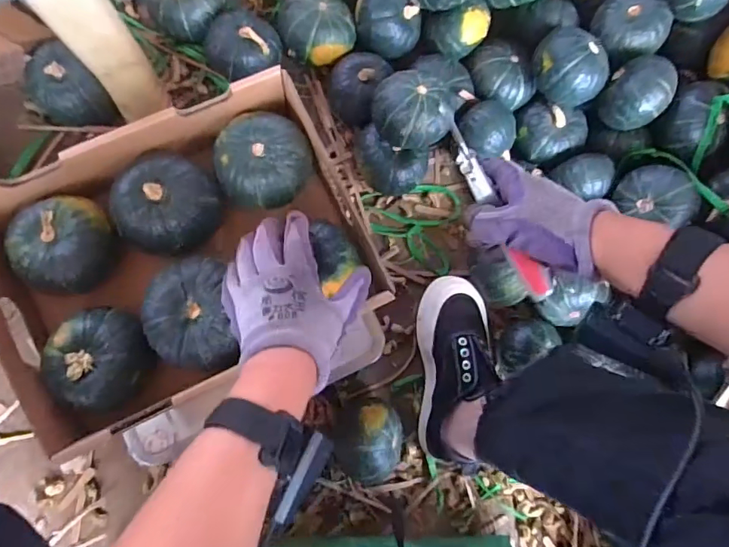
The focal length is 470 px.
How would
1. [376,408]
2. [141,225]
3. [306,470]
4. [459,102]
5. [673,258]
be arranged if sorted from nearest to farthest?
[673,258] < [306,470] < [141,225] < [376,408] < [459,102]

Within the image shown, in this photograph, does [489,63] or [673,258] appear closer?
[673,258]

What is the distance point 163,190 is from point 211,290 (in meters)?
0.11

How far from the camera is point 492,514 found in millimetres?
620

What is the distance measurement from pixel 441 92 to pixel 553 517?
56.1 cm

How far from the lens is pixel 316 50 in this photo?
1.943 feet

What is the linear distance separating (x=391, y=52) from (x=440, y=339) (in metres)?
0.37

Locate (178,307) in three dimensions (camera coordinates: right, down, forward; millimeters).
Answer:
(-174, 32, 437)

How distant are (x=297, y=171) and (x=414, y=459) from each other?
394 millimetres

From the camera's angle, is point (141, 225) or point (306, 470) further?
point (141, 225)

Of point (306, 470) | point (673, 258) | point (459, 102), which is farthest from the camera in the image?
point (459, 102)

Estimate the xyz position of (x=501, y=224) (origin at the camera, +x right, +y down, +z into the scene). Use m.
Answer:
(0.110, -0.040, 0.377)

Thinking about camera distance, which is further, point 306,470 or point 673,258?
point 306,470

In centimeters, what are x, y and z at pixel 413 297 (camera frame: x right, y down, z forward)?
(6.5, 3.2, 62.1)

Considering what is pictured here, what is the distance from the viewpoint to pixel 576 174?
0.60 metres

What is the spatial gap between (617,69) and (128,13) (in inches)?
25.02

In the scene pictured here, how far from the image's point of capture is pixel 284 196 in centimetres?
48.4

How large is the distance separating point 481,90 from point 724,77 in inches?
11.07

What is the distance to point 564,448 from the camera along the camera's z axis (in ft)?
1.37

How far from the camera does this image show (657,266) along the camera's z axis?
1.011 ft

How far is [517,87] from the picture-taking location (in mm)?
605

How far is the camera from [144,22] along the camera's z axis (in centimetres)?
63.8

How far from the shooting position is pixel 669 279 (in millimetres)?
303
